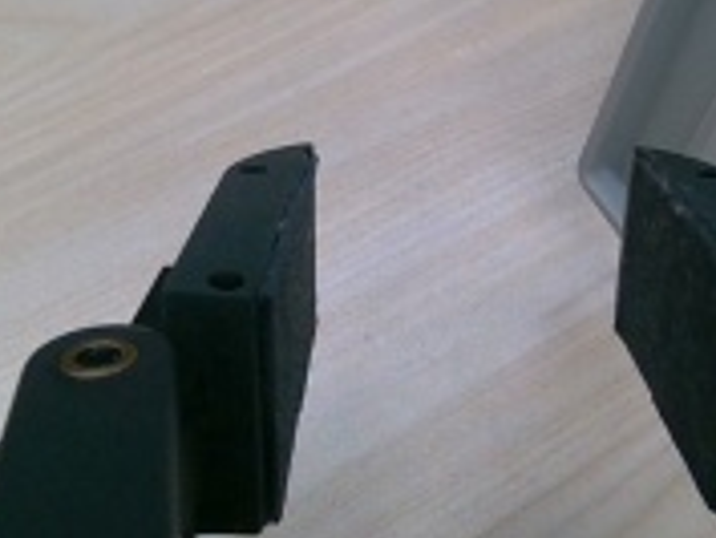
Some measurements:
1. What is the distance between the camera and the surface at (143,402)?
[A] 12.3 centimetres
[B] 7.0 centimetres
[B]
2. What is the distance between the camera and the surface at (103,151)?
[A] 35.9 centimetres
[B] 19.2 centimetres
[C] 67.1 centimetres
[B]
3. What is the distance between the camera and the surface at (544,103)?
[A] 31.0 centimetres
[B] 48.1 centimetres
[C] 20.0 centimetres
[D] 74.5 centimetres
[C]
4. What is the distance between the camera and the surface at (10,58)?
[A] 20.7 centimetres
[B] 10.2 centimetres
[A]
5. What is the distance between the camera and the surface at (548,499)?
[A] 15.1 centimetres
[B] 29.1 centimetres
[A]
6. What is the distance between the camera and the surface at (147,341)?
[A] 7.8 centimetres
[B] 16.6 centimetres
[A]
